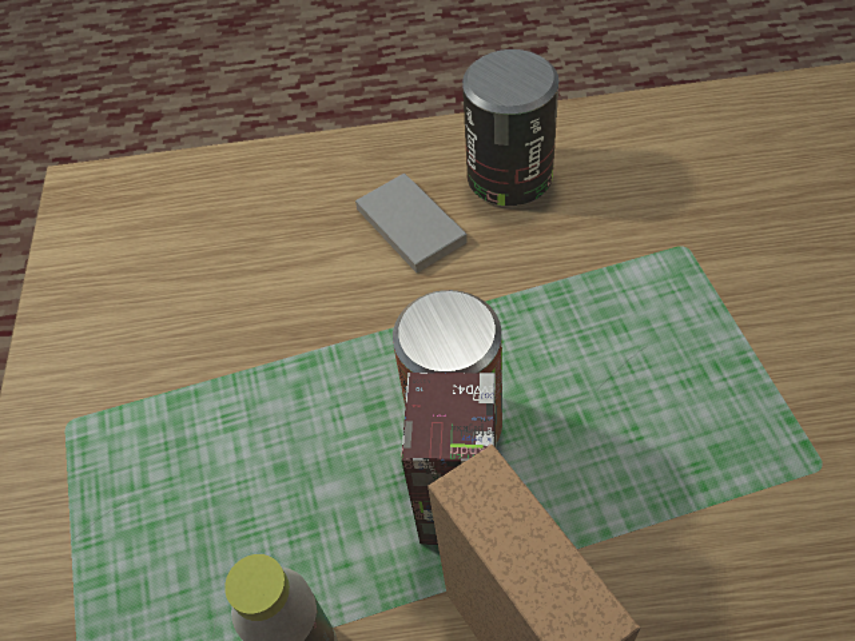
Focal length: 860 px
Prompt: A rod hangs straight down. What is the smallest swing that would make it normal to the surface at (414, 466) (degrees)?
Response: Approximately 89 deg

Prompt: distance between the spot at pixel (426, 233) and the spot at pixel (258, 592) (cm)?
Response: Approximately 35.6 cm

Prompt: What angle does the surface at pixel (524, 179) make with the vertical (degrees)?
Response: Approximately 0 deg

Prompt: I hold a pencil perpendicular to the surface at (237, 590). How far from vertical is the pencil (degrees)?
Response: Approximately 0 deg

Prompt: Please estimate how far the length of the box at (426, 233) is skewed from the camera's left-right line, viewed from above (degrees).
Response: Approximately 54 deg

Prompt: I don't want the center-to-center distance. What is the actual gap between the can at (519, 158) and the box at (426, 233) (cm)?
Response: Approximately 3.6 cm

